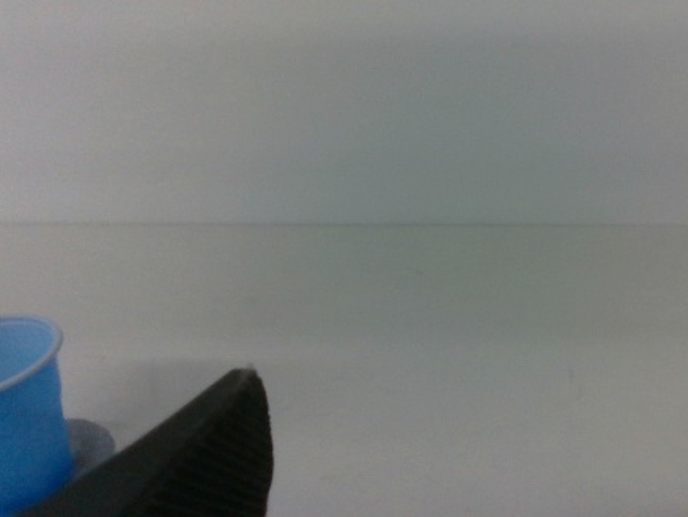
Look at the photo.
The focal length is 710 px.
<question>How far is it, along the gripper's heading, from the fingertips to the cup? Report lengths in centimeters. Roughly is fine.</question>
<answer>16cm</answer>
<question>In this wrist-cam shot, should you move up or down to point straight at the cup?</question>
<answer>down</answer>
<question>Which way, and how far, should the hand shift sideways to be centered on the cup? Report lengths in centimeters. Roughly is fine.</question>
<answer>left: 20cm</answer>
